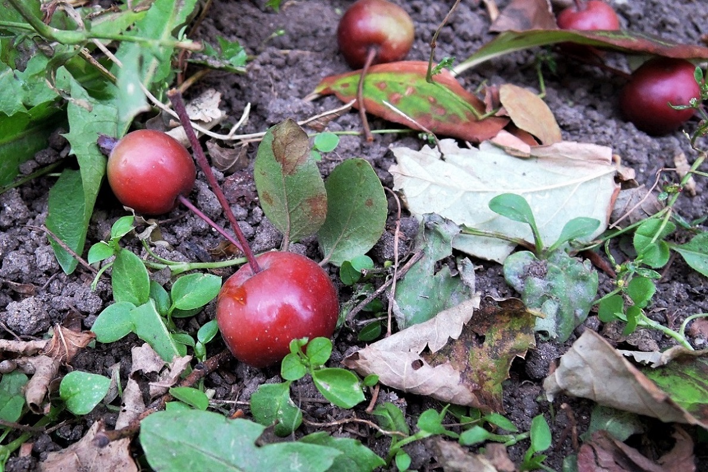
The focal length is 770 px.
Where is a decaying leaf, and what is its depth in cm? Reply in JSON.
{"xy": [508, 173], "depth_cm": 19.9}
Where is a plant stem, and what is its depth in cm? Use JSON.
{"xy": [209, 176], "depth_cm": 15.1}
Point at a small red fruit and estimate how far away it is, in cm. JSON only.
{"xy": [274, 307], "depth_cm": 15.3}
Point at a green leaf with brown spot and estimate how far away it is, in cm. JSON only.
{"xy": [417, 99], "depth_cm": 21.3}
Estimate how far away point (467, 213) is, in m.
0.193
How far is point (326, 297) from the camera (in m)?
0.160
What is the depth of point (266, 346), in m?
0.154
